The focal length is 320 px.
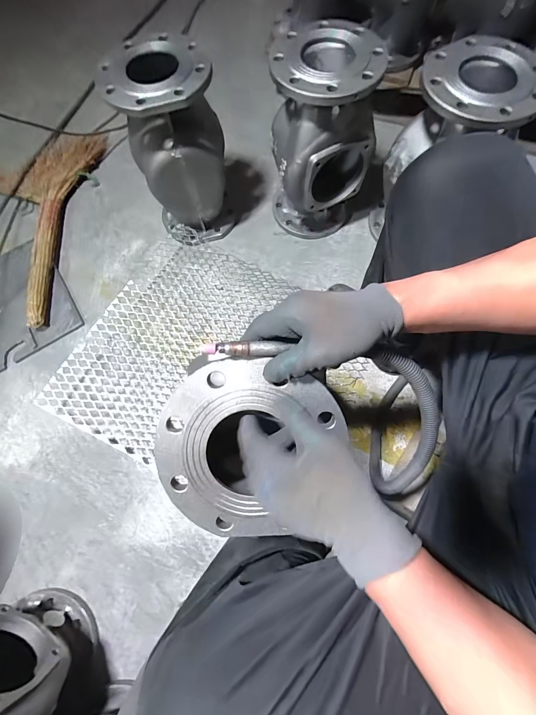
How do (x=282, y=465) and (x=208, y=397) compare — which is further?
(x=208, y=397)

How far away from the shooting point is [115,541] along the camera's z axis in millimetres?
660

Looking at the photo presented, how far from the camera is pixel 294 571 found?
12.47 inches

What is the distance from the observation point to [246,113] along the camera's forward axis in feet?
3.443

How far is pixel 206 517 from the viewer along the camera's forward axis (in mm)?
369

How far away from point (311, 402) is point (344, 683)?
0.215 m

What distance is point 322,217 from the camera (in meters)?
0.880

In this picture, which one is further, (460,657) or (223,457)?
(223,457)

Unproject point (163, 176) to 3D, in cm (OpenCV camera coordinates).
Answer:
(-22.7, -39.1, 68.7)

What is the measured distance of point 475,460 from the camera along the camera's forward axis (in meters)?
0.344

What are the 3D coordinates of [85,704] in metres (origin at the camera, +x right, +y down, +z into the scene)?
(-0.315, 0.599, 0.546)

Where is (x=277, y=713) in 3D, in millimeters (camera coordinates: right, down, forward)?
(6, 223, 198)

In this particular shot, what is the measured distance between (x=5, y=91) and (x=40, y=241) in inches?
24.65

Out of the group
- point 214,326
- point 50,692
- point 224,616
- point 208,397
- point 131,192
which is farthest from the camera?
point 131,192

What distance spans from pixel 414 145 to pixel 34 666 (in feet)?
3.799

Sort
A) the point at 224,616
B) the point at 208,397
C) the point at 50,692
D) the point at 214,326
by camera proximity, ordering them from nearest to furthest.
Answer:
the point at 224,616 → the point at 208,397 → the point at 50,692 → the point at 214,326

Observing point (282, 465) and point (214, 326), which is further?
point (214, 326)

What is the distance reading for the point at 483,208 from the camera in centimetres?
35.2

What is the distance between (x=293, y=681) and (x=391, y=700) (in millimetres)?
75

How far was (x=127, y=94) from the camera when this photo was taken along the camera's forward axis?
1.839ft

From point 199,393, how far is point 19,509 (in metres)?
0.633

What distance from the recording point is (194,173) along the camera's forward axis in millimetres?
684

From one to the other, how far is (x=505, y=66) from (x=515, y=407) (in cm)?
61.8
